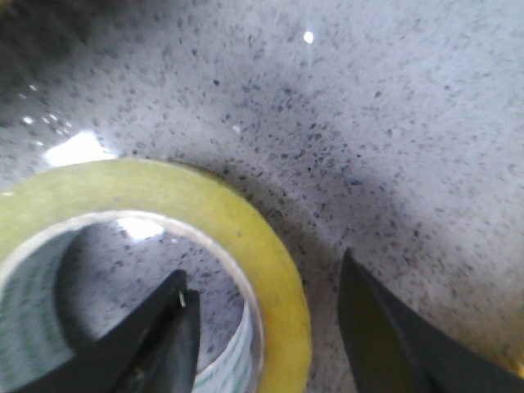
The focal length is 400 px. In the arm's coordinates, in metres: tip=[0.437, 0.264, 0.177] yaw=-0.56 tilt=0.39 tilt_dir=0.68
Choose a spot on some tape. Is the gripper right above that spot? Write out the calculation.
Tape: pixel (55, 202)
Going straight down, the gripper lands at: (268, 294)
Error right in the picture ~ -0.059 m
Error up in the picture ~ 0.029 m
Picture right, in the arm's axes = (cos(yaw), sin(yaw)) = (cos(-0.56), sin(-0.56)) = (0.847, -0.531)
Picture up, in the arm's axes = (-sin(yaw), cos(yaw)) = (0.531, 0.847)
Move = error right * picture right + error up * picture up = -0.059 * (0.847, -0.531) + 0.029 * (0.531, 0.847) = (-0.035, 0.056) m
New position = tip + move = (0.437, 0.264) + (-0.035, 0.056) = (0.402, 0.320) m
Distance to move = sqrt((-0.035)**2 + 0.056**2) = 0.066 m
Lined up (within 0.02 m)? 0.066 >= 0.02, so no
